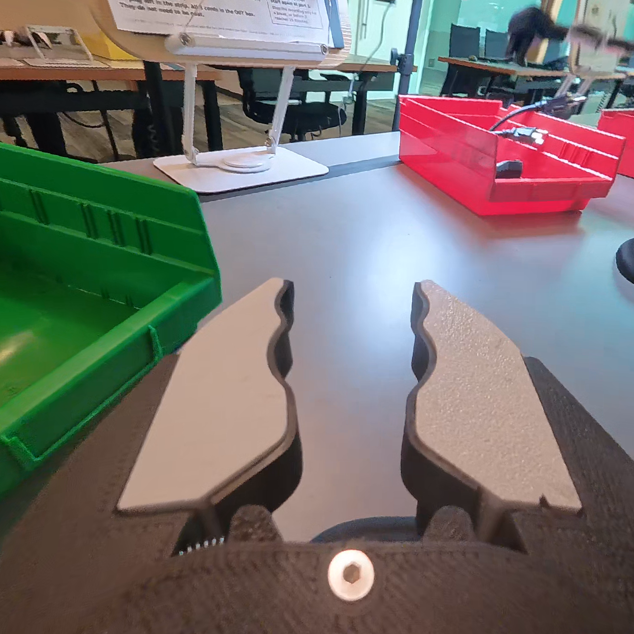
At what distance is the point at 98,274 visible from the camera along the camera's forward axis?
31.1 cm

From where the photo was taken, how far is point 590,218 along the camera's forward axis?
20.38 inches

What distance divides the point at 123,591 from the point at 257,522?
0.058ft

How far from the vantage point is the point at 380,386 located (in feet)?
0.842

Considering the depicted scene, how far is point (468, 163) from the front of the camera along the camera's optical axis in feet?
1.614

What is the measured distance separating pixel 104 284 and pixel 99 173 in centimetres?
8.8

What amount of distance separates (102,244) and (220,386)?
0.831 feet

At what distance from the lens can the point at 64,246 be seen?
0.311 m

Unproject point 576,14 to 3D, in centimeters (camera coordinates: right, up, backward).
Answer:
(66.2, 76.7, -90.7)

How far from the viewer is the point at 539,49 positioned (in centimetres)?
422.4

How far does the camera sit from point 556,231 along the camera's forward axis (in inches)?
18.69

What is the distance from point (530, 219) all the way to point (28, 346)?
1.818 feet

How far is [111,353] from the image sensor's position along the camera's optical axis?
0.204 m

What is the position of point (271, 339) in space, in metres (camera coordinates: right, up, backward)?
(-0.011, -0.006, -0.100)

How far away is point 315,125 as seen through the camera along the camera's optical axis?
2.391 metres

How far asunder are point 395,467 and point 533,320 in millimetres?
200

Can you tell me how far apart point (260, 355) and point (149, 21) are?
0.476m

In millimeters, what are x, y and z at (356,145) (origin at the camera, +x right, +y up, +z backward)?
(83, 340, -761)
